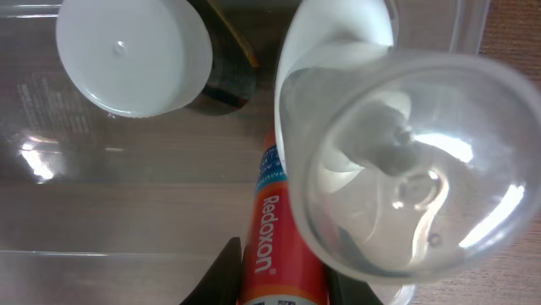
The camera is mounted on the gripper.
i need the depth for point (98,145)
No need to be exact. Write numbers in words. nineteen centimetres
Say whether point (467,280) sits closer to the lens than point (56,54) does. no
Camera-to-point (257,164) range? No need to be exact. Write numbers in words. nineteen centimetres
